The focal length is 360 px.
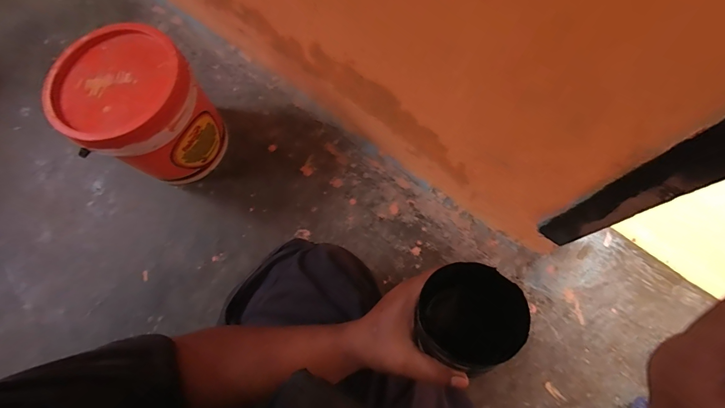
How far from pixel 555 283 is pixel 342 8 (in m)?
0.512

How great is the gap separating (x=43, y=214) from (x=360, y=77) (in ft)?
2.080

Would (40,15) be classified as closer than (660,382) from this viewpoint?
No

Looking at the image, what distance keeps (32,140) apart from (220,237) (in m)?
0.464

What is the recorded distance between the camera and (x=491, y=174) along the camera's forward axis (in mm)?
482

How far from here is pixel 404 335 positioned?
0.345 m

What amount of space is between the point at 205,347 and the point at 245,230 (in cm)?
29.9

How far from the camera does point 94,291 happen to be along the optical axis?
62.2 centimetres

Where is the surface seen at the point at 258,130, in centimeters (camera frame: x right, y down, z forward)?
(-20.5, -14.4, 70.7)

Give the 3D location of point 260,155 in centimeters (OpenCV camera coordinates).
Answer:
(-19.1, -9.1, 67.3)

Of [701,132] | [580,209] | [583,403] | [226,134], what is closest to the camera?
[701,132]

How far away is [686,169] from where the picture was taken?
0.284 metres

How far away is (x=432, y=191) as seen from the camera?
63.0 centimetres

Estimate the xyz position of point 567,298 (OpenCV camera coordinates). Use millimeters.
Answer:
(322, 149, 566)

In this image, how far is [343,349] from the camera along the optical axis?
0.369m

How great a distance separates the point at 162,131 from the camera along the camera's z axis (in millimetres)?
509

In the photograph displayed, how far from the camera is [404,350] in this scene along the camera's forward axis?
0.340 meters

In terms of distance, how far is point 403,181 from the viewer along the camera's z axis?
2.120ft

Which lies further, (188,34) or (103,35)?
(188,34)

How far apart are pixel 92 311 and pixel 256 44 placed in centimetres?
54.9

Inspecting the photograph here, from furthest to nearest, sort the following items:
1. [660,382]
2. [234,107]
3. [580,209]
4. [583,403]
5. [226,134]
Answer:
[234,107] → [226,134] → [583,403] → [580,209] → [660,382]

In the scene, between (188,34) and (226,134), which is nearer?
(226,134)

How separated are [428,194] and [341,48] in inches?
11.08
